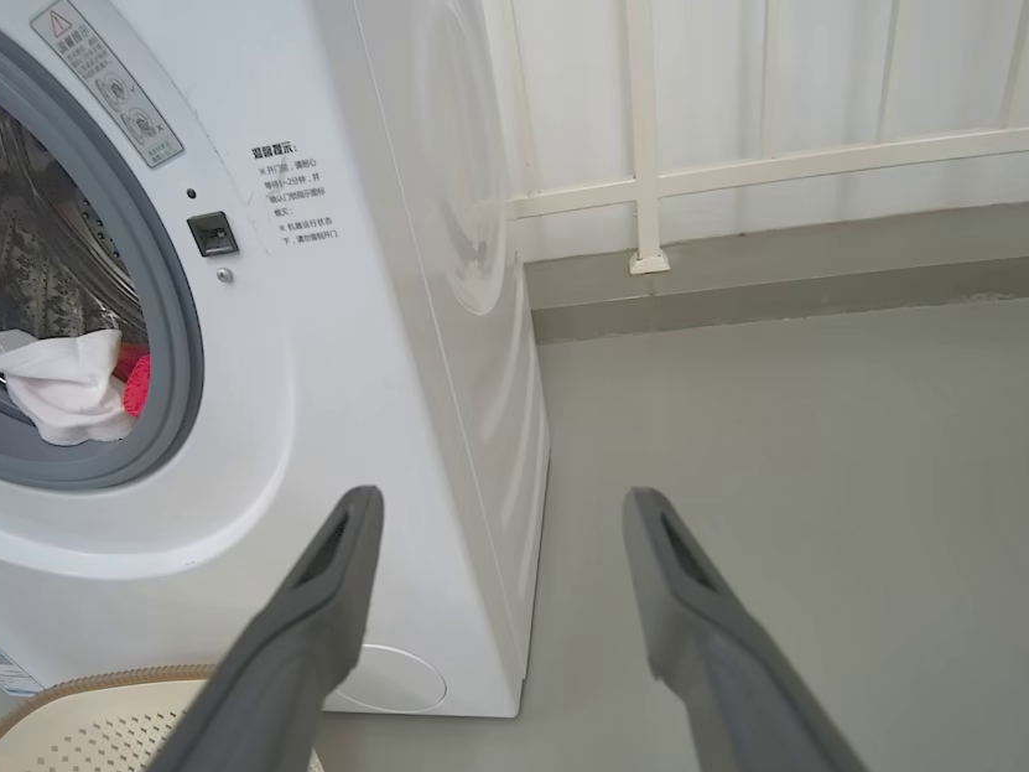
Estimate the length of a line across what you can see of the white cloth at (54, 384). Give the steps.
Physical size ≈ 8.6 cm
Edges: (54, 338), (54, 444)
Apparent size = 444 - 338 = 106 px
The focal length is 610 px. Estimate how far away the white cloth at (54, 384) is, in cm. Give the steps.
Depth = focal length × physical size / apparent size = 610 × 8.6 / 106 = 49.5 cm
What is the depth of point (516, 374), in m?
0.660
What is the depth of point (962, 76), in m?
0.973
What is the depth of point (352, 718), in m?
0.610
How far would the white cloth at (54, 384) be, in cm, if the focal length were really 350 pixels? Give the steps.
Depth = focal length × physical size / apparent size = 350 × 8.6 / 106 = 28.4 cm
